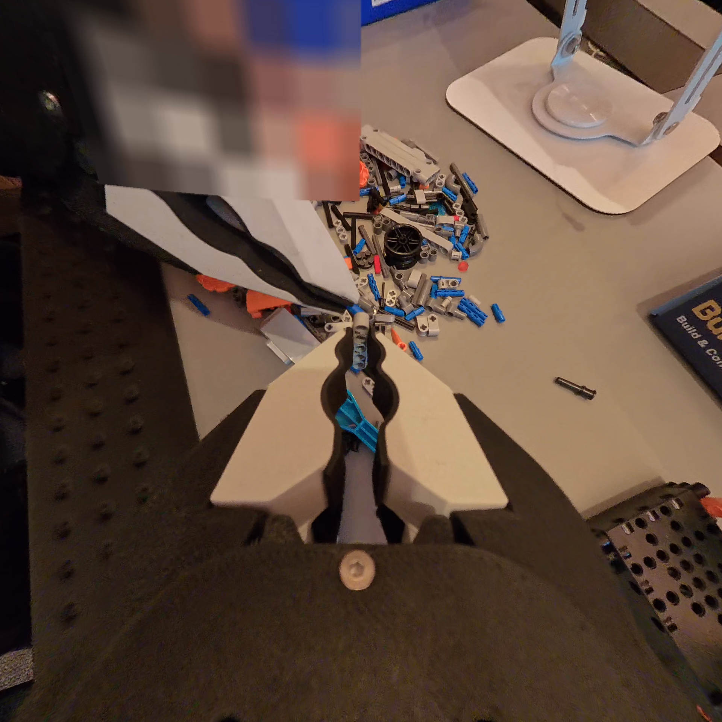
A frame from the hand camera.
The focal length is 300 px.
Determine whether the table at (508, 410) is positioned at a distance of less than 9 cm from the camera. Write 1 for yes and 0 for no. 0
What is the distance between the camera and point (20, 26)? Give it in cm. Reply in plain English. About 8.0 cm.
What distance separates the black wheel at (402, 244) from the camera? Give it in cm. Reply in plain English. 23.9 cm or so.
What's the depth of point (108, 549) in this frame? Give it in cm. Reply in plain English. The depth is 17.0 cm.
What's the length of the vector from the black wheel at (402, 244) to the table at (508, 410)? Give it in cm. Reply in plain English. I'd say 14.7 cm.
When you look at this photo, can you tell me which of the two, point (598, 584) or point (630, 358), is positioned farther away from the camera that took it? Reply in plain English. Point (630, 358), by depth.
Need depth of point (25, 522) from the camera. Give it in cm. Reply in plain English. 18.8 cm.
